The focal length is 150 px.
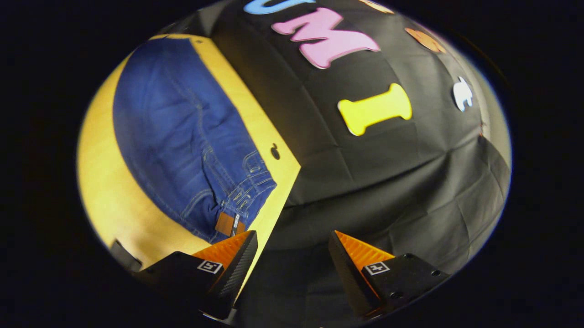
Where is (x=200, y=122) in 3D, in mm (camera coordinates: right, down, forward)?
(-204, -113, 263)

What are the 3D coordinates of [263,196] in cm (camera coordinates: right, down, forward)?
(-7.6, 8.7, 37.6)

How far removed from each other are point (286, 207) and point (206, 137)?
2.023 ft

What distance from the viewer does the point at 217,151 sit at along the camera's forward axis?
0.297 metres

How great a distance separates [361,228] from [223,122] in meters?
0.690

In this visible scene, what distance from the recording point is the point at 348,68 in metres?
0.361

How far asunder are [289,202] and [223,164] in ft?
1.743

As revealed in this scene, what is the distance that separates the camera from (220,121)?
332 millimetres

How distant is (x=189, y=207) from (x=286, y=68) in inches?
22.73

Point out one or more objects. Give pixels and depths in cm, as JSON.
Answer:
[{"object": "waist", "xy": [237, 201], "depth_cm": 28.8}]

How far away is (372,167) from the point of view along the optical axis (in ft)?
1.964

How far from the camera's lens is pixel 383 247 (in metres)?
0.418

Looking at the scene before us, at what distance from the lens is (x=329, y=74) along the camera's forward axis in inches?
15.59

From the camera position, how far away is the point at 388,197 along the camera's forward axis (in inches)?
21.95

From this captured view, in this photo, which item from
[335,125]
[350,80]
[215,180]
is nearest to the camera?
[215,180]

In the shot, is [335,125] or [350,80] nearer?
[350,80]

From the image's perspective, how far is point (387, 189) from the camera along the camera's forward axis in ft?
1.885

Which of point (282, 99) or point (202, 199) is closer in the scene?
point (202, 199)
